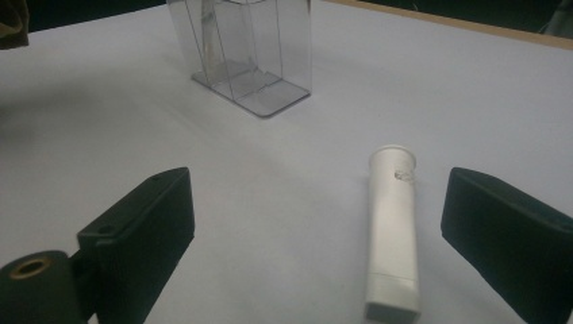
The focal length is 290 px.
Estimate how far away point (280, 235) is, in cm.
15.7
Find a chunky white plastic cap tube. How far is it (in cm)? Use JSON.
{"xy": [392, 293], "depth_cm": 11.0}
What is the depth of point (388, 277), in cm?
11.5
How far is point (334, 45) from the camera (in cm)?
35.1
